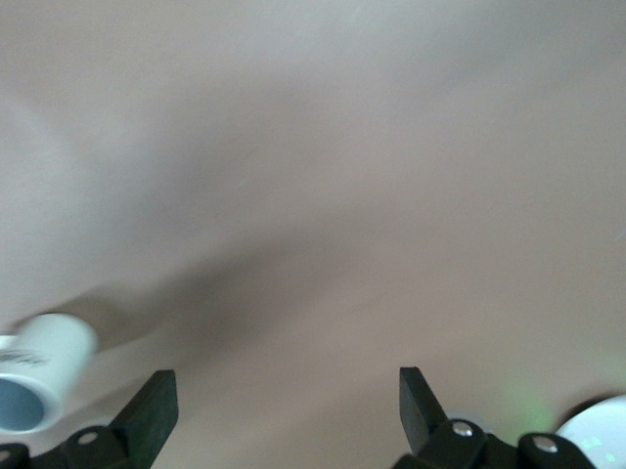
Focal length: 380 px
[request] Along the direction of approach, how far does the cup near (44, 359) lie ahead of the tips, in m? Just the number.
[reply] 0.190
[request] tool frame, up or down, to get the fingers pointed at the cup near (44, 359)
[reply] down
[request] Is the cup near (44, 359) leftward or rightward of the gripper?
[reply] left
